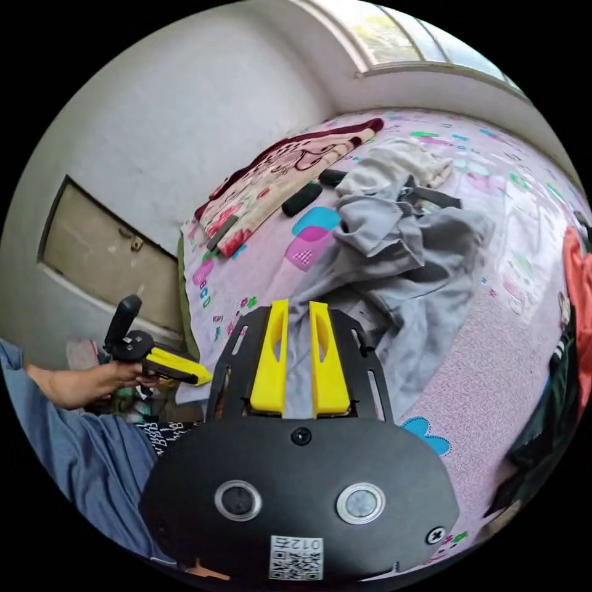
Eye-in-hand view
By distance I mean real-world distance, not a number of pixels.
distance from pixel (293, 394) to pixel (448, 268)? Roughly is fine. Around 34 centimeters, point to point.
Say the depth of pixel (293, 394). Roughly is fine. Approximately 28 centimeters.
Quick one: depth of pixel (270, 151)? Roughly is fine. About 130 centimeters from the camera.
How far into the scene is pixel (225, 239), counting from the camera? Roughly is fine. Approximately 66 centimeters.
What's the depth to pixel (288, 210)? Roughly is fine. I'd estimate 56 centimeters.
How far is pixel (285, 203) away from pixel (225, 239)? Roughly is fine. 29 centimeters
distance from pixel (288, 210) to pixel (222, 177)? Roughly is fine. I'd say 139 centimeters.
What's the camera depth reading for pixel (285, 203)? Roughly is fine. Its depth is about 57 centimeters.
